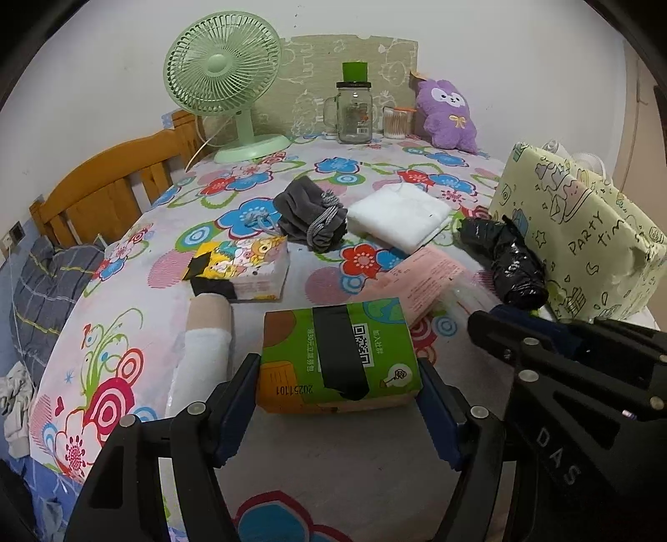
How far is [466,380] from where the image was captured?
0.415ft

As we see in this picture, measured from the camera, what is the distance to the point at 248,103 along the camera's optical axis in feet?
1.160

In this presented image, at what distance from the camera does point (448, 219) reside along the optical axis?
0.237 meters

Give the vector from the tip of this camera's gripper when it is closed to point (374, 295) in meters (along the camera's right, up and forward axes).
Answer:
(0.025, 0.032, 0.032)

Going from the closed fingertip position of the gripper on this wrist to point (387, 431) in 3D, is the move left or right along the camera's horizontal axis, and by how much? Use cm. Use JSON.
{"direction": "right", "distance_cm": 2.6}

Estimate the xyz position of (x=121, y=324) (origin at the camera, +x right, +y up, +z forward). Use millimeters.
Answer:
(-183, -29, 161)

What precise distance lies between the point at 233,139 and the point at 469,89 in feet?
2.185

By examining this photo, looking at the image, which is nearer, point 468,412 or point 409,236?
point 468,412

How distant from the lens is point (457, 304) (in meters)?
0.166

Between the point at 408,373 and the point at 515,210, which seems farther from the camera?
the point at 515,210

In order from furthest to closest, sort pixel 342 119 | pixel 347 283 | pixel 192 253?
pixel 342 119 → pixel 192 253 → pixel 347 283

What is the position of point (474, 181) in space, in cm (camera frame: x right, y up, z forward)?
(21.7, 17.3, 33.4)

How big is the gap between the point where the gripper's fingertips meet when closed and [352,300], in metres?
0.049

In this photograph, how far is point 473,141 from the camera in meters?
0.463

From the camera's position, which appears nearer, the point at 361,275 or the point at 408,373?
the point at 408,373

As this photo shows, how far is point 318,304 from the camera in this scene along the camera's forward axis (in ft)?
0.563

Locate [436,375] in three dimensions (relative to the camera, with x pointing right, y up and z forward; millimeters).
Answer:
(42, -35, 98)

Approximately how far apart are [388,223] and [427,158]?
1.005 ft

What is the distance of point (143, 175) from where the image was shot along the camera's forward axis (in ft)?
1.766

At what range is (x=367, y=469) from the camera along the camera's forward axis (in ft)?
0.322

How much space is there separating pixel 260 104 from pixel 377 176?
16.92 inches

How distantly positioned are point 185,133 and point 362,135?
0.442 m

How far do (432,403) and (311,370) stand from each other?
0.052 meters

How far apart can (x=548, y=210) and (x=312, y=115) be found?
596 mm

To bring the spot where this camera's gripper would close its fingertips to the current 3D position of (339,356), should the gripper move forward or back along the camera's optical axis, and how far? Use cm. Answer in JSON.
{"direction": "back", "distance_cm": 2.2}

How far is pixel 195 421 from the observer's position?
0.217 ft

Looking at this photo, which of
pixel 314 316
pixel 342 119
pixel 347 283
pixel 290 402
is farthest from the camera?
pixel 342 119
